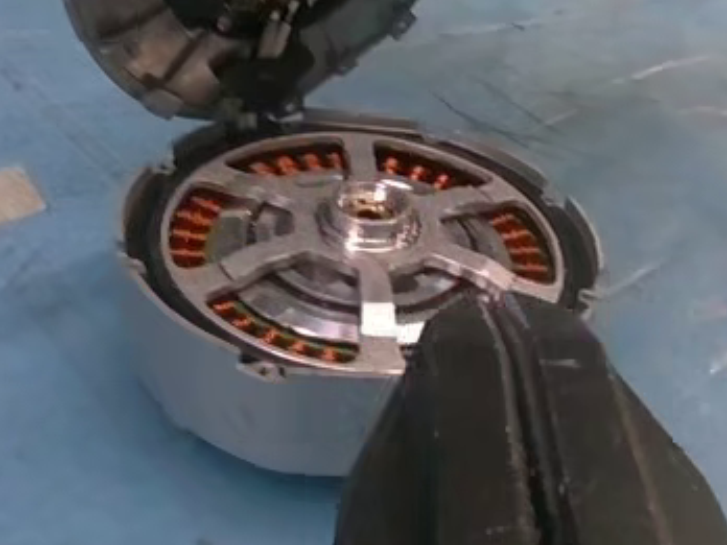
How far away from the viewer does point column 420, row 184 sit? A rough figure will do. Reply in plain English.
Answer: Close to 0.18 metres.
Find the depth of point column 665, row 34. A rough figure will do. Reply in plain English.
Answer: 0.36 metres.
Straight-line distance, point column 585, row 237 to point column 431, row 218? A rough figure will do. Reply in plain English.
Answer: They're about 0.03 metres apart.
How do point column 174, row 483 and point column 80, row 264 compare, which is closer to the camera? Reply in plain English.
Answer: point column 174, row 483
What's the z-distance of point column 431, row 218 from the camera? A rough figure will do. Reply in plain English.
Answer: Around 0.17 metres.
Tell me how far into the scene point column 585, row 237 sits, measured from the camera. A rough figure will do. Reply in plain English.
Answer: It's 0.17 metres away.
Can you tell how far point column 149, row 257 is from the camera? A rough figure will do. Reply in plain English.
Answer: 0.15 metres, roughly.
